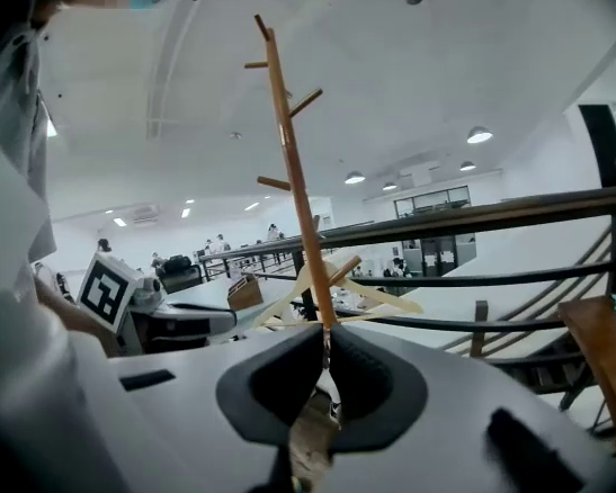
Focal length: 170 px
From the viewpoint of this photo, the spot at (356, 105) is 2.64 m away.
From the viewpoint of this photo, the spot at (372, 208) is 6.62 m away.
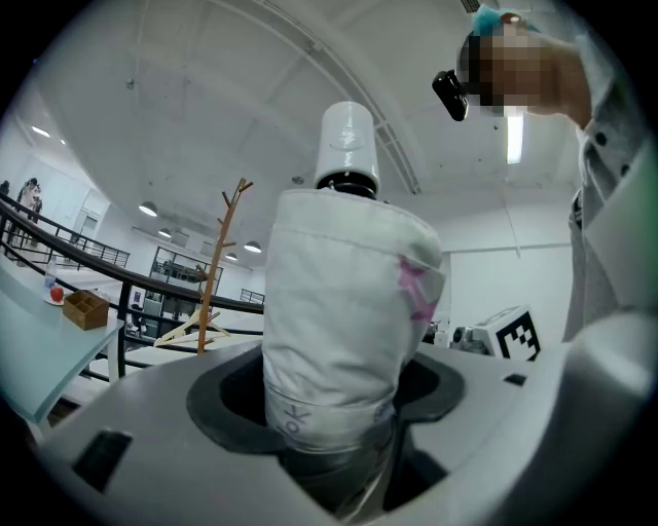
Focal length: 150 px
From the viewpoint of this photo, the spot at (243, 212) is 4.18 m away.
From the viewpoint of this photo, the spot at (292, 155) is 2.53 m away.
